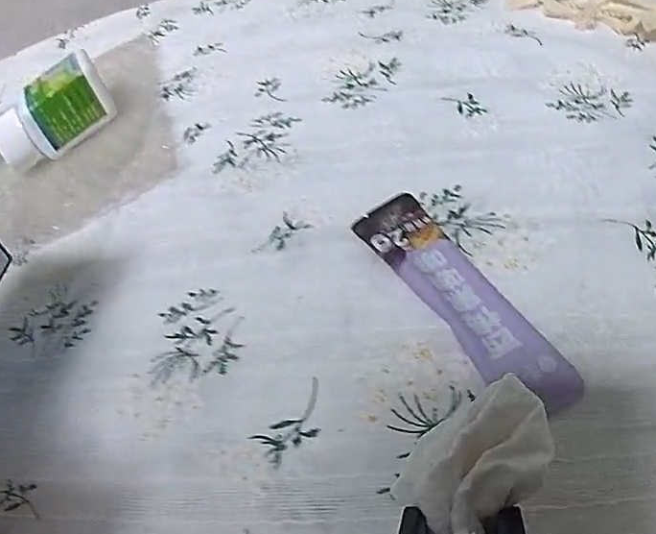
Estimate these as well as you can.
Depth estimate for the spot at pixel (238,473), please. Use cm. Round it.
Its depth is about 17 centimeters.
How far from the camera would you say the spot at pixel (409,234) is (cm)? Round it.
Roughly 21 centimeters from the viewpoint.
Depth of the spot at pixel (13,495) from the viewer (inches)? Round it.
About 7 inches from the camera.
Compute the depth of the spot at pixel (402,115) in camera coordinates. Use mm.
Roughly 271 millimeters from the viewpoint.
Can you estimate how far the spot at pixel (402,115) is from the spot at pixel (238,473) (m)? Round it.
About 0.18 meters.
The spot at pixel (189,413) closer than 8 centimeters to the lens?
No
